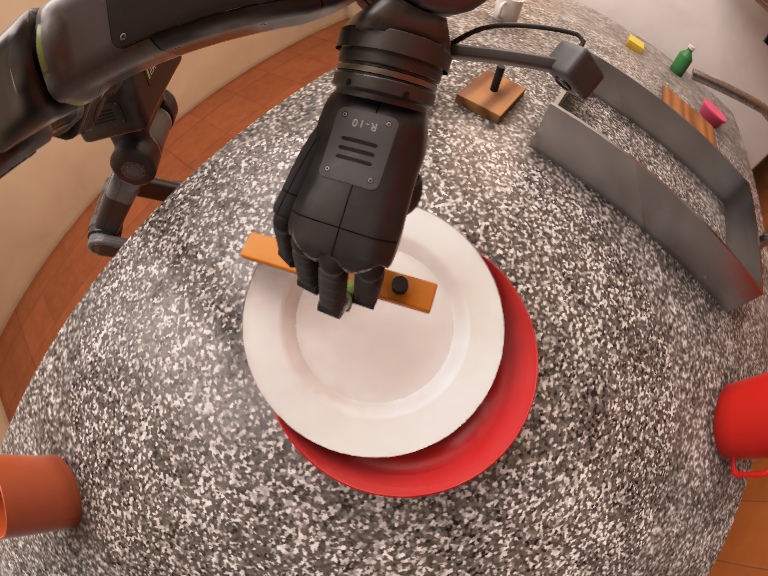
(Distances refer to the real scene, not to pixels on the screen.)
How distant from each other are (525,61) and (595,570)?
54.2 cm

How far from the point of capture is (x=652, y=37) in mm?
898

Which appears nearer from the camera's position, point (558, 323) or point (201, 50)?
point (558, 323)

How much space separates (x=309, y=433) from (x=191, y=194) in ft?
1.299

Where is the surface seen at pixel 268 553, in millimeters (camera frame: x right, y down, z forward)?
(-129, 296, 273)

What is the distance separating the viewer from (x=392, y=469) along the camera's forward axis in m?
0.294

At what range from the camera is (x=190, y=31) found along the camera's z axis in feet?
0.328

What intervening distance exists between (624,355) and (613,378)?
0.131ft

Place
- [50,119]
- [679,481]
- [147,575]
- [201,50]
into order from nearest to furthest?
[50,119] → [147,575] → [679,481] → [201,50]

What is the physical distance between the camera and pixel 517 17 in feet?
2.279

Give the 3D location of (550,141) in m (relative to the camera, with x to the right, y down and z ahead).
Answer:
(0.273, -0.240, 0.463)

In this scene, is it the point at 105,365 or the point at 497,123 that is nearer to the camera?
the point at 105,365

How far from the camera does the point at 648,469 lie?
0.309 metres

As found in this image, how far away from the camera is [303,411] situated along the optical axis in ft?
0.929

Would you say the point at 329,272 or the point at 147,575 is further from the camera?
the point at 147,575

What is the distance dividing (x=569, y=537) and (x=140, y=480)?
0.535 m

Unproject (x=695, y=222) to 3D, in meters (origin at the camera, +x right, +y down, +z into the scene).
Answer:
(0.496, -0.104, 0.359)

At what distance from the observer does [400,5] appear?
0.386ft

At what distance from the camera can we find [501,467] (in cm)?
32.1

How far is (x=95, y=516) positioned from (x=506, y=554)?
53.9cm

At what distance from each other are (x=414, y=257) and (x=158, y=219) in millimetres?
394

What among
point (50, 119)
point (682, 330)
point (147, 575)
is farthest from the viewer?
point (682, 330)

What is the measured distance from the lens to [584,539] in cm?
27.9
